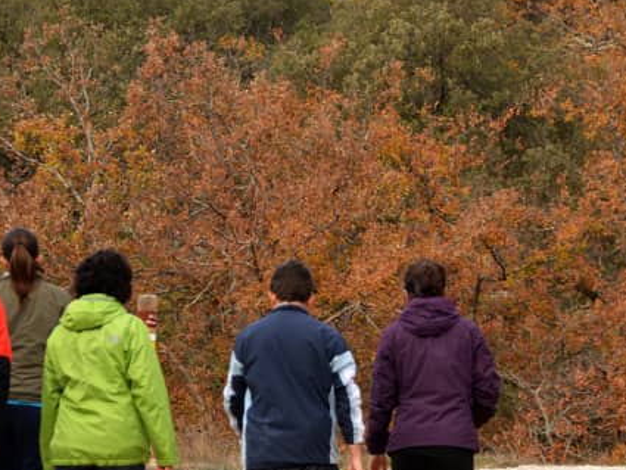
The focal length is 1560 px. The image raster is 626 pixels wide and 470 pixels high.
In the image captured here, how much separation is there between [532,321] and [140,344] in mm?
18109

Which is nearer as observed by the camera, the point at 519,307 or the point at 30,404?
the point at 30,404

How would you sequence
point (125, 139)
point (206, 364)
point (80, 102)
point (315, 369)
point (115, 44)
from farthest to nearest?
point (115, 44)
point (80, 102)
point (125, 139)
point (206, 364)
point (315, 369)

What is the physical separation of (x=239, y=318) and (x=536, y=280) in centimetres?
587

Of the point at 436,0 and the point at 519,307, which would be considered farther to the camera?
the point at 436,0

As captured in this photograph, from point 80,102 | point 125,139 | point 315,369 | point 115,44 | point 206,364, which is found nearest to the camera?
point 315,369

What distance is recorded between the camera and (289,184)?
75.4 ft

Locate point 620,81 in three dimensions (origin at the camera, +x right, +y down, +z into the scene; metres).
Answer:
(5.56, -2.76, 28.56)

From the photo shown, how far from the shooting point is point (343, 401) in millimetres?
8015

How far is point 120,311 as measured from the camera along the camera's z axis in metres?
8.34

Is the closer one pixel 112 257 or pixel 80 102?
pixel 112 257

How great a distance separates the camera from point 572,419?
77.3 ft

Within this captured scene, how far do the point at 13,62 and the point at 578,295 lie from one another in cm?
1576

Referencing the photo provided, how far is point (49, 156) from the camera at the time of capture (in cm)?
2599

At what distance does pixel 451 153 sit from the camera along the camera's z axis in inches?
1057

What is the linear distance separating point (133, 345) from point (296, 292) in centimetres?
91

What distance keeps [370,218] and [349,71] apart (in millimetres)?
14432

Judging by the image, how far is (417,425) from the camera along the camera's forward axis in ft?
26.0

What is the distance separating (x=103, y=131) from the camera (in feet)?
91.8

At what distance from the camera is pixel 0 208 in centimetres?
2461

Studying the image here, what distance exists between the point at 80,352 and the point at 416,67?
2855 centimetres

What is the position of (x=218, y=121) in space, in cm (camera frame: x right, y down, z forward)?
(-154, -184, 2551)

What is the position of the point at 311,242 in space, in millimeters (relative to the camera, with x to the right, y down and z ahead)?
(-23, 108, 22657)
